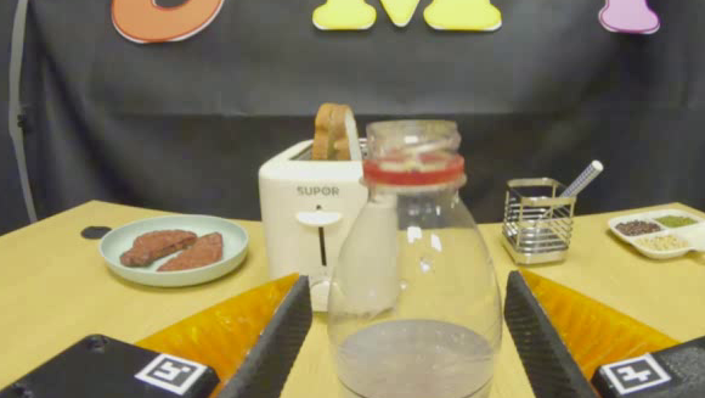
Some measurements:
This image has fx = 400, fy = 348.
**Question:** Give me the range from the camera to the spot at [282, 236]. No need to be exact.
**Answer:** 14 inches

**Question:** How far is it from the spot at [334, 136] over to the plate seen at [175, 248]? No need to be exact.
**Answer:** 11 inches

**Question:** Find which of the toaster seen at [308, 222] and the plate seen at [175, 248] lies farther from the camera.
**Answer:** the plate

